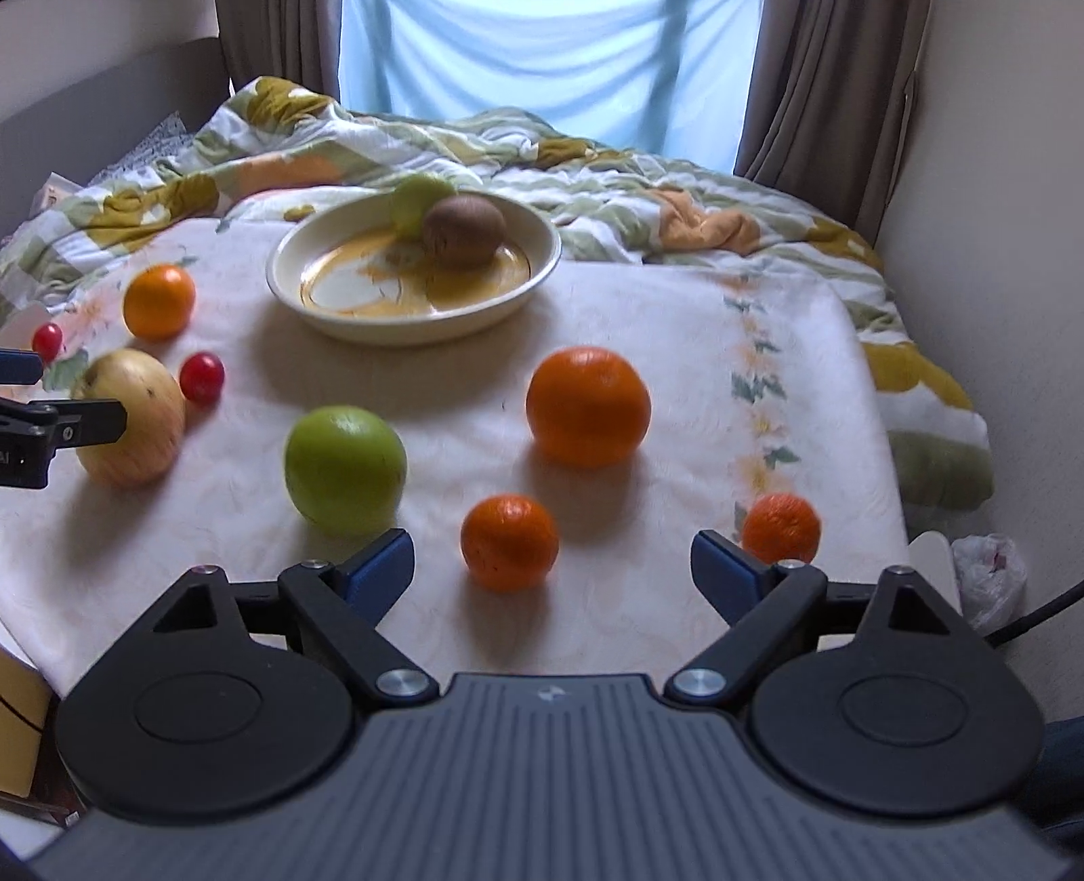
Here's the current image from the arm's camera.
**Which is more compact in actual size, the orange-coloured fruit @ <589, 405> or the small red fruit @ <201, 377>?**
the small red fruit

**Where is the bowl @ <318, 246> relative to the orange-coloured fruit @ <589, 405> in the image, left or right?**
left

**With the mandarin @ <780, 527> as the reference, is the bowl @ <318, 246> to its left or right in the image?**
left

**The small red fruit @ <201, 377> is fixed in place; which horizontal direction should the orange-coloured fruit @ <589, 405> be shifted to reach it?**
left

